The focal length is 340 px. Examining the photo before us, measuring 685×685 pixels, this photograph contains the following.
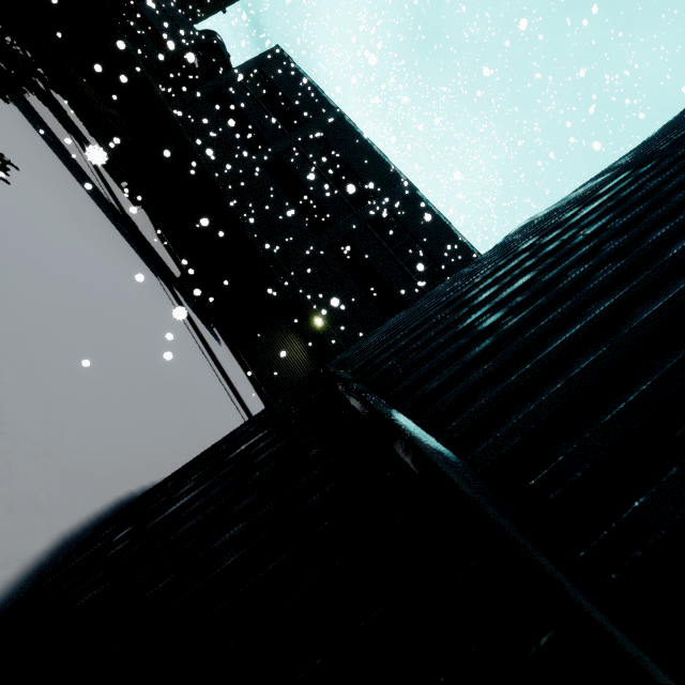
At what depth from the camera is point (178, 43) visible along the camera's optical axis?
82.8ft

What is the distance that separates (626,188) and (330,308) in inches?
710

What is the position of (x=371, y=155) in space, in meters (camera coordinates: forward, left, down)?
(23.38, -2.01, -12.75)

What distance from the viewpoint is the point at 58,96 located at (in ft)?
60.4

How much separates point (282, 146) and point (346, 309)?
1290 centimetres

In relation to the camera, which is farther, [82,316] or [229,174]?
[229,174]

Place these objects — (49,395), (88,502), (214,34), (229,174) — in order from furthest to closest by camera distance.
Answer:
1. (214,34)
2. (229,174)
3. (49,395)
4. (88,502)

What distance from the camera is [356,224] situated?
70.9 ft

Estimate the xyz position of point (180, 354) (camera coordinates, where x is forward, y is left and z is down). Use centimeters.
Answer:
(1003, 475, 36)

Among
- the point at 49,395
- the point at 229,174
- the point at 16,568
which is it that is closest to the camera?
the point at 16,568

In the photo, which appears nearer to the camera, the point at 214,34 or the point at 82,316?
the point at 82,316

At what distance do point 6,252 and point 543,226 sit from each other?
7.33 meters

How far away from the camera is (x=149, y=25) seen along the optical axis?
93.3 ft

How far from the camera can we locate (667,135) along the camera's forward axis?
350cm

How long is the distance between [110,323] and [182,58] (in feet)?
95.5

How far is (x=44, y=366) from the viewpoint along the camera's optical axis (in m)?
4.40

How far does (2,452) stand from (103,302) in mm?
5218

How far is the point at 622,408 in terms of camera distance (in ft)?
3.09

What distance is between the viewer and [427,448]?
114cm

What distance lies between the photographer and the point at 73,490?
3.49 metres

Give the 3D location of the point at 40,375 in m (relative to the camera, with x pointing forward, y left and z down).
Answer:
(4.23, 3.74, 0.40)

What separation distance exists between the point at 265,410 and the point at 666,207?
3352mm
